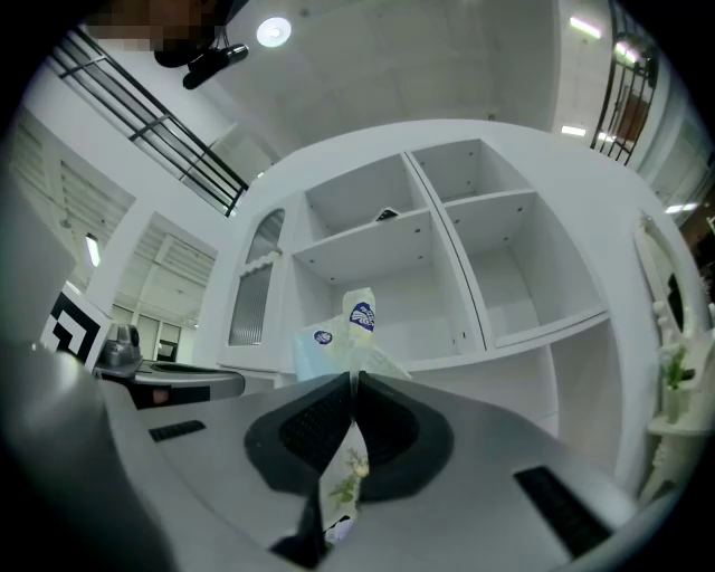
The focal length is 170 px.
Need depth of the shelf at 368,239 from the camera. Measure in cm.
42.9 cm
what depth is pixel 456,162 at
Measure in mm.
474 mm
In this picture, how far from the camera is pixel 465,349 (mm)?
281 mm
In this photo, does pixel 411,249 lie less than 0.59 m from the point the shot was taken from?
yep
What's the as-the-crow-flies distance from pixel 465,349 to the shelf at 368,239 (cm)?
33.6 cm
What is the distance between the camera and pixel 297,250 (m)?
0.459 m
